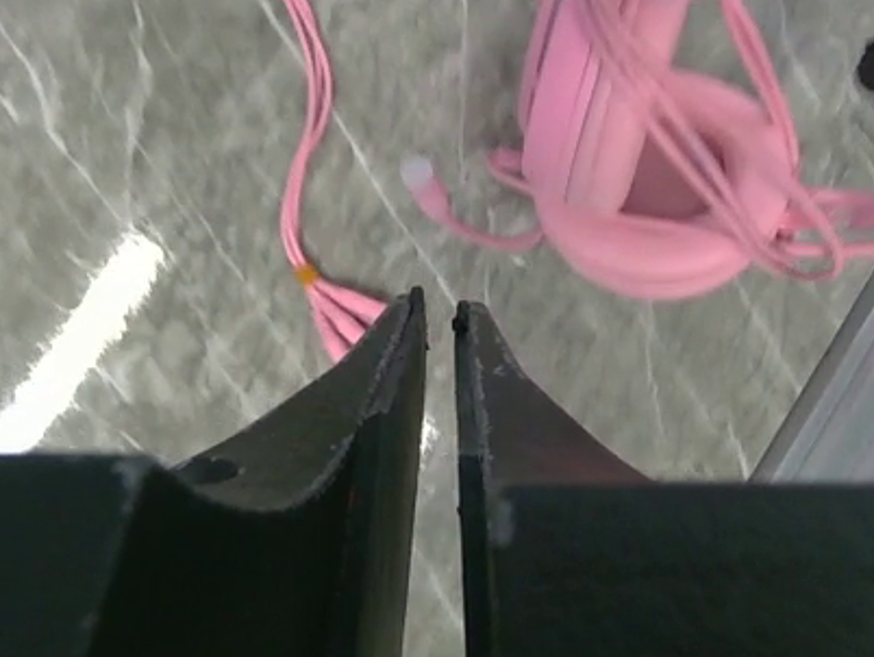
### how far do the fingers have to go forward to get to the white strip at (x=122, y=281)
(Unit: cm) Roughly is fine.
13

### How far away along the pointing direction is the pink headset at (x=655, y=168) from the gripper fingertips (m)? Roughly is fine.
0.12

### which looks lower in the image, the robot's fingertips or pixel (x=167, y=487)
pixel (x=167, y=487)

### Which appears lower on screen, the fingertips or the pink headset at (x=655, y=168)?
the fingertips

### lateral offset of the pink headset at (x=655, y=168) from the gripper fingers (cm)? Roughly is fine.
7 to the right

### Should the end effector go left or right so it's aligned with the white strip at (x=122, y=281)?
left

